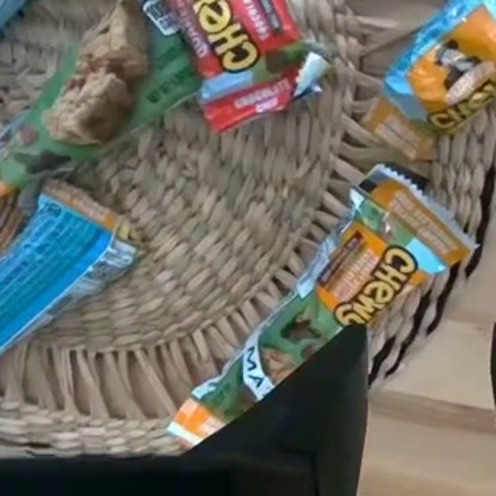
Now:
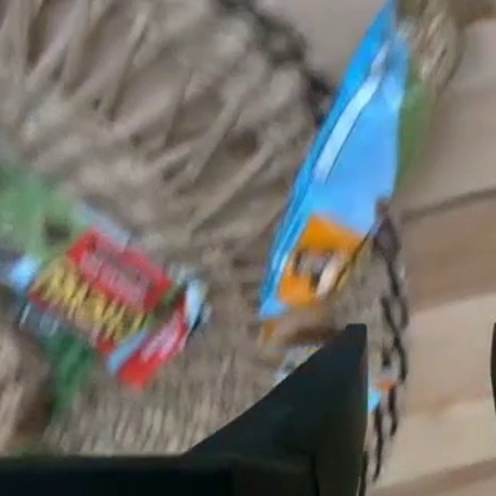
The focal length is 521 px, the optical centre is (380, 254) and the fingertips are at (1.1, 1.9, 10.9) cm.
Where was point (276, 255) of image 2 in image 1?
[421, 36]
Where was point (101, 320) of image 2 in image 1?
[220, 34]
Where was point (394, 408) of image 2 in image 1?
[443, 303]
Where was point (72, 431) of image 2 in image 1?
[127, 173]
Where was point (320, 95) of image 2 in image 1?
out of view
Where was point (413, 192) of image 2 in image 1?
out of view
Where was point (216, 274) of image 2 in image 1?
[341, 60]
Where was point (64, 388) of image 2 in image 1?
[148, 103]
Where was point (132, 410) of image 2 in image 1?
[188, 181]
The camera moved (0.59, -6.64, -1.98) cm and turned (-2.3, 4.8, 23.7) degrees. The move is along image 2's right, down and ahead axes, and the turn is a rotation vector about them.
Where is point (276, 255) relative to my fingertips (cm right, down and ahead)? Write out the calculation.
In image 1: (421, 36)
Lens distortion: small
With the camera's turn undone = (421, 36) rotated by (2.3, -4.8, -23.7) degrees = (281, 22)
Parallax in y = 22 − 255 = -233 px
Pixels from centre = 22 − 254 = -232 px
Depth = (focal length × move down − pixels from centre × move ahead) ÷ parallax = (521 × (-6.64) − (-232) × (-1.98)) ÷ (-233) = (-3459.44 − 459.36) ÷ (-233) = -3918.8 ÷ (-233) = 16.8 cm
Right of the camera = (x − centre x) × depth ÷ focal length = (276 − 380) × 16.8 ÷ 521 = -3.4 cm
Down from the camera = (y − centre y) × depth ÷ focal length = (255 − 254) × 16.8 ÷ 521 = 0.0 cm
From the fingertips = (right, down, depth) − fingertips = (-3.4, 0.0, 16.8) − (1.1, 1.9, 10.9) = (-4.5, -1.9, 5.9) cm
Between the fingers? no
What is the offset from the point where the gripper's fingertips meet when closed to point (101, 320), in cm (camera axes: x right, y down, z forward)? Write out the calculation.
In image 1: (220, 34)
Lens distortion: small
With the camera's turn undone = (220, 34) rotated by (2.3, -4.8, -23.7) degrees = (85, 98)
Parallax in y = 98 − 320 = -222 px
Pixels from centre = 98 − 254 = -156 px
Depth = (focal length × move down − pixels from centre × move ahead) ÷ parallax = (521 × (-6.64) − (-156) × (-1.98)) ÷ (-222) = (-3459.44 − 308.88) ÷ (-222) = -3768.32 ÷ (-222) = 17.0 cm
Right of the camera = (x − centre x) × depth ÷ focal length = (101 − 380) × 17.0 ÷ 521 = -9.1 cm
Down from the camera = (y − centre y) × depth ÷ focal length = (320 − 254) × 17.0 ÷ 521 = 2.2 cm
From the fingertips = (right, down, depth) − fingertips = (-9.1, 2.2, 17.0) − (1.1, 1.9, 10.9) = (-10.2, 0.3, 6.1) cm
Between the fingers? no
